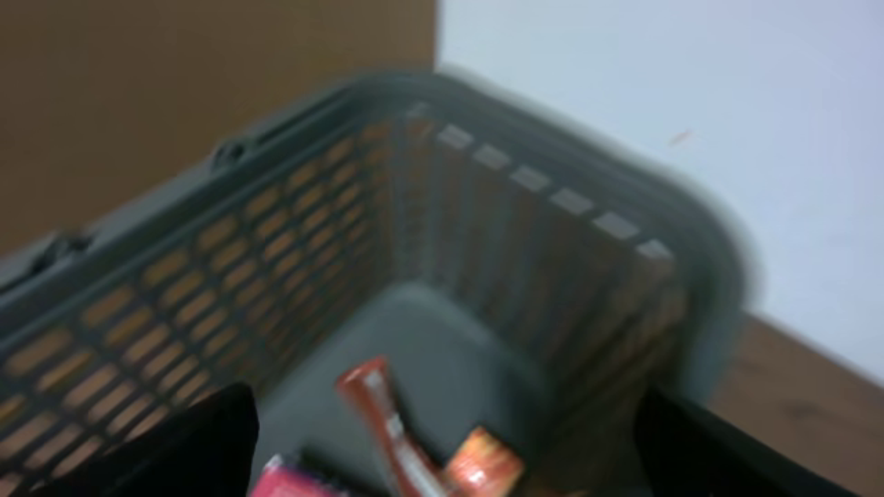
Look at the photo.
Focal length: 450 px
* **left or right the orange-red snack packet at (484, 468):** Right
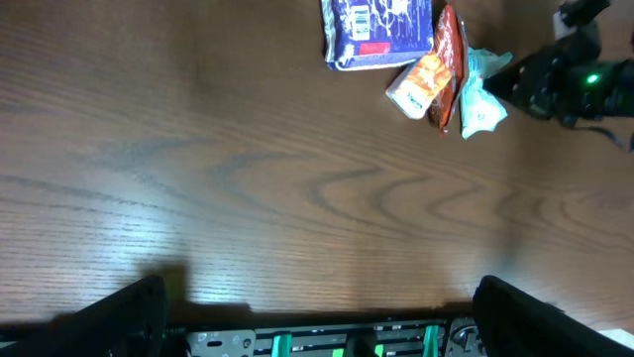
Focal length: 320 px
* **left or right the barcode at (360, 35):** Right
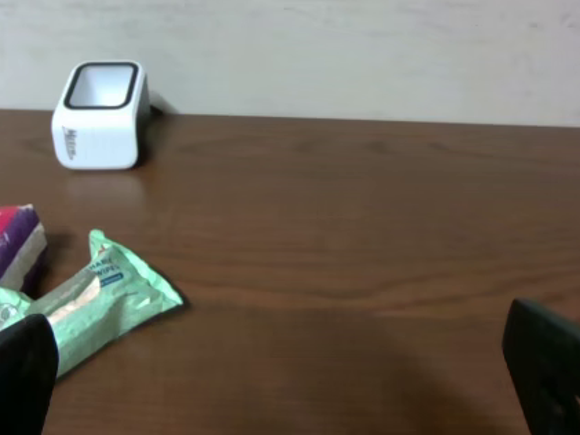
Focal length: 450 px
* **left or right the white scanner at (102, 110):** Left
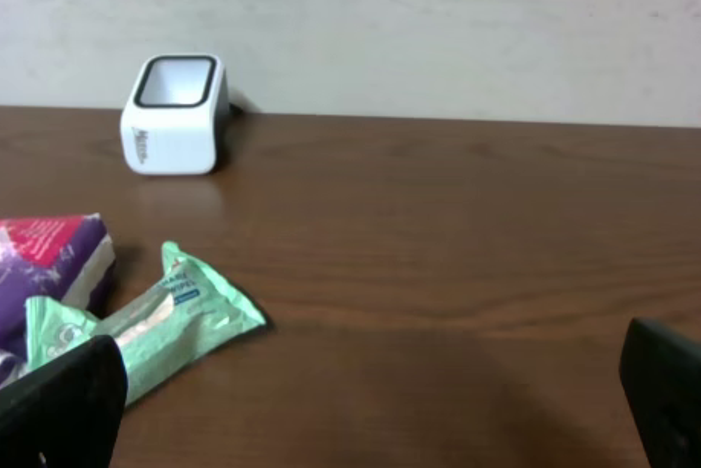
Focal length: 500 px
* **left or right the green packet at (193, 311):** Left
